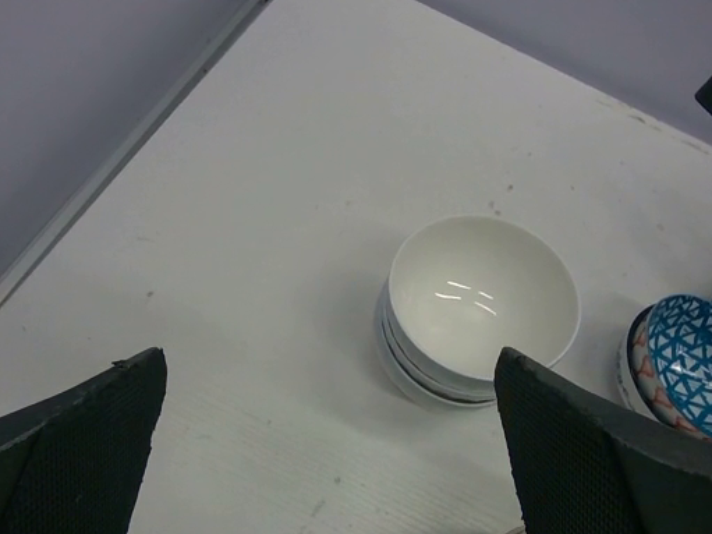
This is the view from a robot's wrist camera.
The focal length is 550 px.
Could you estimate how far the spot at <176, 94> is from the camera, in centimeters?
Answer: 52.4 cm
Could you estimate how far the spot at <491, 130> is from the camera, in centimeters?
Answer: 56.4 cm
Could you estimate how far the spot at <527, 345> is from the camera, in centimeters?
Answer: 33.3 cm
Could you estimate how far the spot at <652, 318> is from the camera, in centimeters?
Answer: 41.8 cm
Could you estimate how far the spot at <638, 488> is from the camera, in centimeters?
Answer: 7.4 cm
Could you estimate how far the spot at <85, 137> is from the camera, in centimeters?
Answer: 46.0 cm
